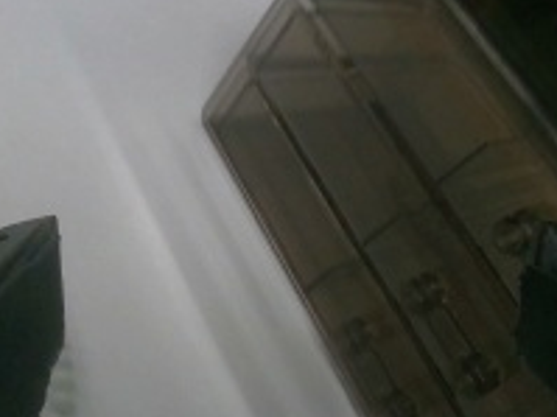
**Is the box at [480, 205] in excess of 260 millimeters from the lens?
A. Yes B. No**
B

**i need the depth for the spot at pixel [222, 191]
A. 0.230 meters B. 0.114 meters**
A

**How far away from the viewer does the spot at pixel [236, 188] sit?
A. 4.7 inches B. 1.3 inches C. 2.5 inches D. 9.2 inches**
D

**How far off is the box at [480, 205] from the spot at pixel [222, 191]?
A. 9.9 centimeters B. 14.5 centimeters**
A

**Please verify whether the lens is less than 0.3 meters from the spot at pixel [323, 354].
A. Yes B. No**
A

